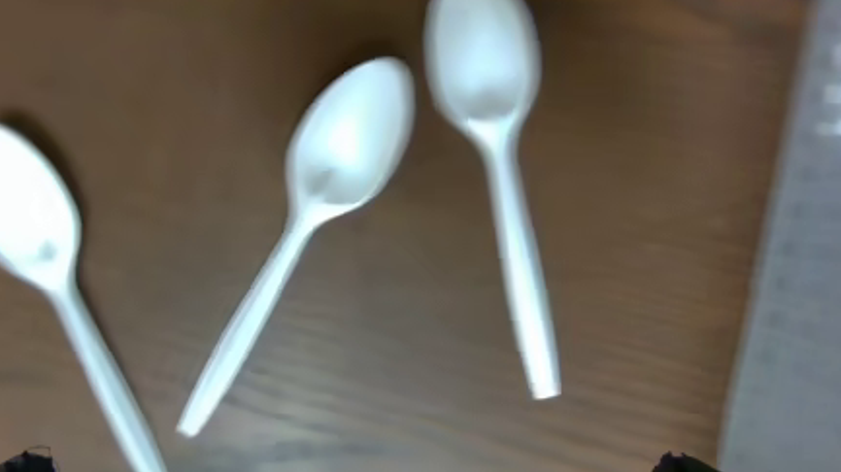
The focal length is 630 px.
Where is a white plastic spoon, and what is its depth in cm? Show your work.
Position in the image: (346, 150)
Endpoints: (216, 407), (390, 59)
Apparent span = sqrt((390 - 216)^2 + (407 - 59)^2) = 389 px
Actual span ≈ 15.3 cm
Distance = focal length * actual span / apparent span = 630 * 15.3 / 389 = 24.8 cm
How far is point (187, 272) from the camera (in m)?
0.25
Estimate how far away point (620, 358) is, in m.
0.25
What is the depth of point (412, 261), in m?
0.25
